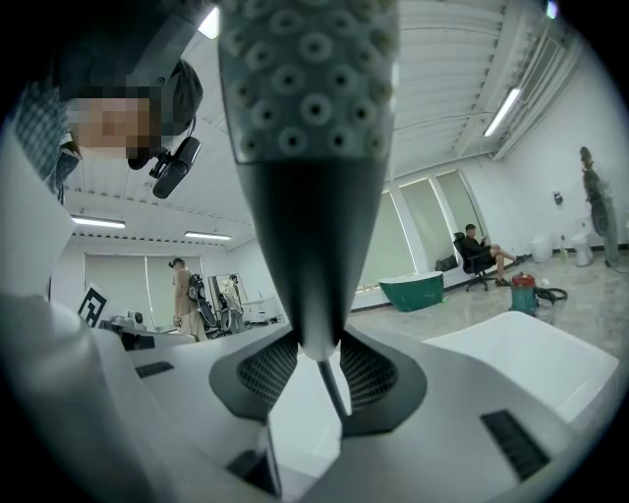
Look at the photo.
point (451, 244) camera distance ... 2.68 m
point (432, 193) vs point (395, 158) nearer camera ... point (395, 158)
real distance point (406, 249) to the green tub at (418, 290) ... 1.15 m
camera range to point (406, 249) ... 3.18 m
depth to the green tub at (418, 290) ... 2.35 m
